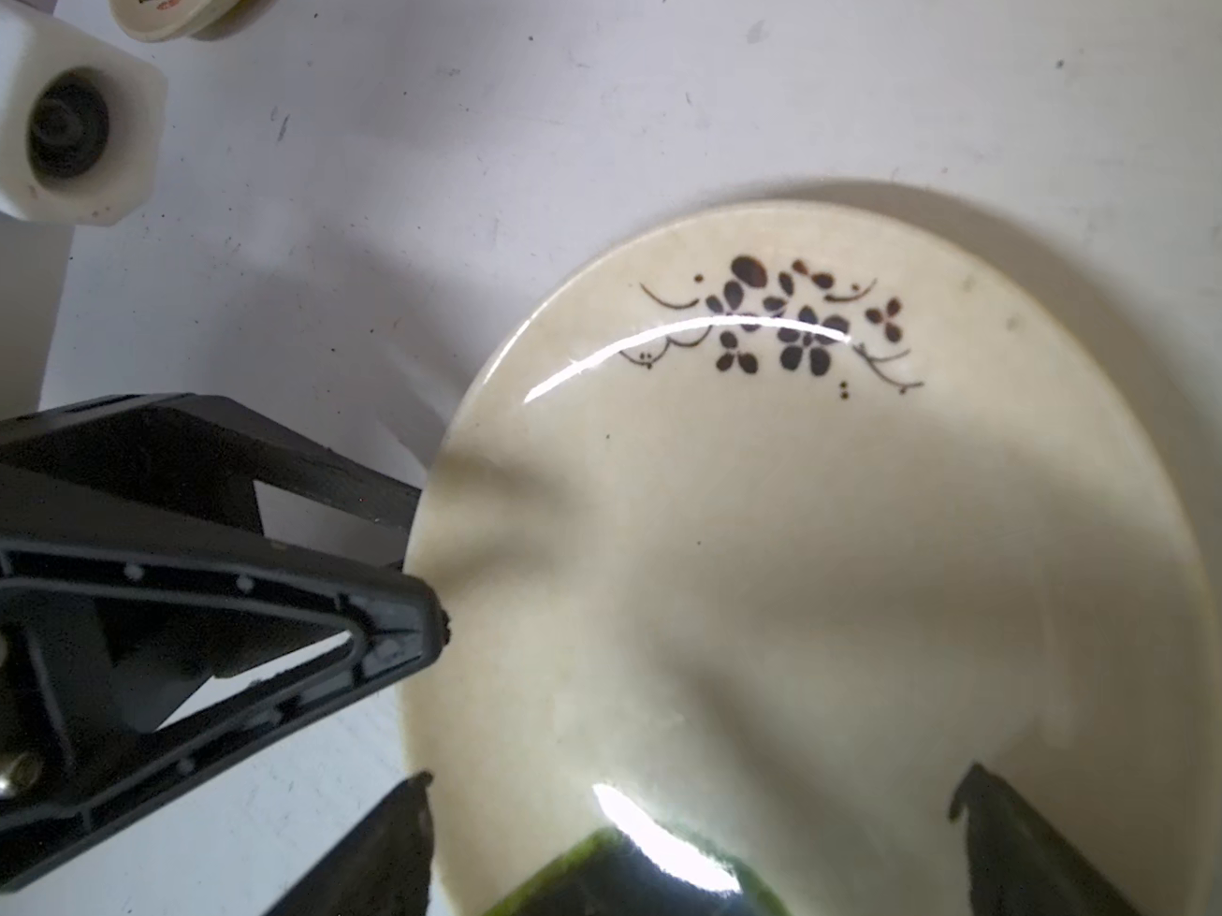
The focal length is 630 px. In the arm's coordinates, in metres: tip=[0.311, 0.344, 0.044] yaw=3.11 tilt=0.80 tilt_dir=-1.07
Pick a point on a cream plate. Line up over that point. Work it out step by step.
Cream plate: pixel (807, 549)
Going straight down, the gripper lands at: (766, 770)
Error right in the image ~ 0.010 m
Error up in the image ~ 0.037 m
Image right, in the arm's axes = (cos(yaw), sin(yaw)) = (cos(3.11), sin(3.11)) = (-1.000, 0.032)
Image up, in the arm's axes = (-sin(yaw), cos(yaw)) = (-0.032, -1.000)
Move = error right * image right + error up * image up = 0.010 * (-1.000, 0.032) + 0.037 * (-0.032, -1.000) = (-0.011, -0.037) m
Target = tip + move = (0.311, 0.344) + (-0.011, -0.037) = (0.300, 0.307) m
Distance to move = sqrt((-0.011)**2 + (-0.037)**2) = 0.039 m
Lined up before the move (within 0.02 m)? 0.039 >= 0.02, so no
